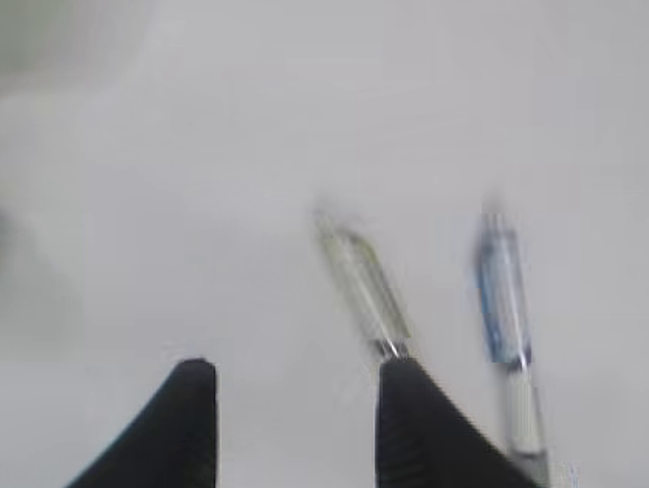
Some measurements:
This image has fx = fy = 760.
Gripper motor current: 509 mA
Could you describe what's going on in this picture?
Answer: Two pens, one yellowish-green and one blue, lie on a plain pale surface in a blurry view. Two dark gripper fingers reach in from the bottom edge, and there are faint greenish blurs along the left side.
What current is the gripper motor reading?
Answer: The gripper motor current reads 509 mA.
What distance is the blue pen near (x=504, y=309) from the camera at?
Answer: 11.2 inches.
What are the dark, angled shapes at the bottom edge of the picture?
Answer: The gripper's fingers
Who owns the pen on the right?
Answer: I can't tell who owns it from the photo.
